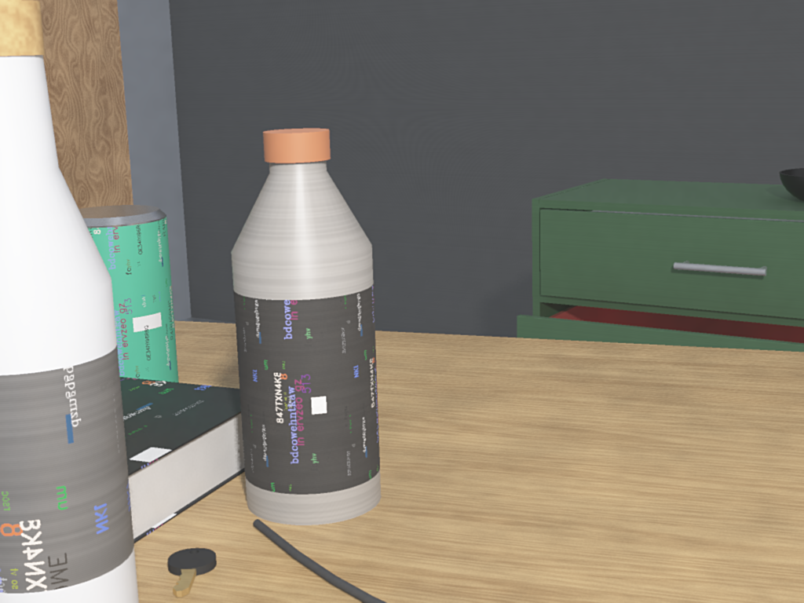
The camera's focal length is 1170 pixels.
the bottle at x=306, y=342 width estimate ... 6.3 cm
the bottle at x=306, y=342 camera distance ... 51.9 cm
the bottle at x=306, y=342 estimated length ... 18.0 cm
